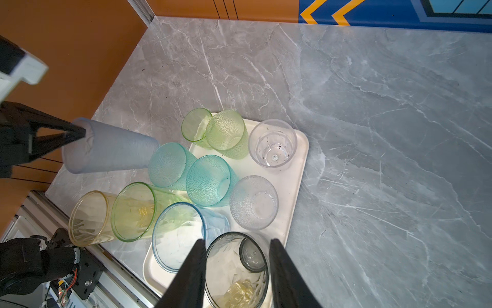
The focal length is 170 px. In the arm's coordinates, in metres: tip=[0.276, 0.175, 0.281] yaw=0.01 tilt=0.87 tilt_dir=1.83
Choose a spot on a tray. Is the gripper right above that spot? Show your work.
Tray: at (286, 182)
Where the gripper would land: (276, 228)
Offset right in the image ≈ 0.026 m
Offset up in the image ≈ 0.082 m
Image right, in the arm's axes = (cos(yaw), sin(yaw)) = (cos(0.01), sin(0.01)) = (1.000, 0.010)
Image up, in the arm's axes = (-sin(yaw), cos(yaw)) = (-0.010, 1.000)
Move = offset right * image right + offset up * image up = 0.026 * (1.000, 0.010) + 0.082 * (-0.010, 1.000) = (0.025, 0.082) m
Goal = tip + move = (0.276, 0.175) + (0.025, 0.082) = (0.301, 0.257) m
Length of the move = sqrt(0.025^2 + 0.082^2) = 0.086 m
Lined up (within 0.02 m)? 0.086 >= 0.02, so no
